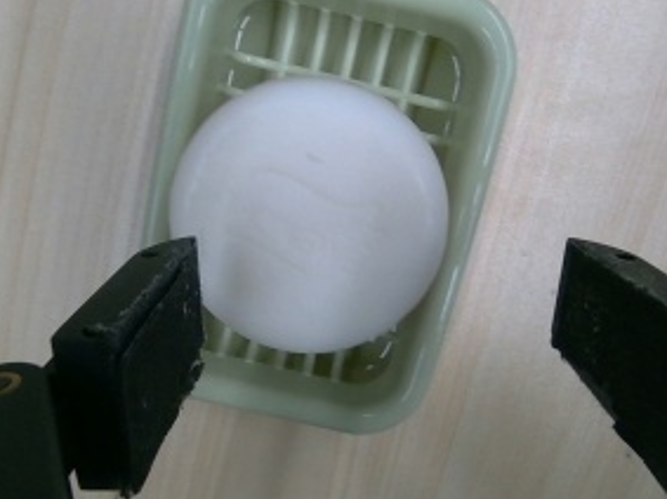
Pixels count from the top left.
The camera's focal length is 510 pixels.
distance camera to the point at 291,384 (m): 0.148
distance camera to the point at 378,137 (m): 0.110
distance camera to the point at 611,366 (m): 0.083
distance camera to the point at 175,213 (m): 0.117
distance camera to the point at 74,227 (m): 0.167
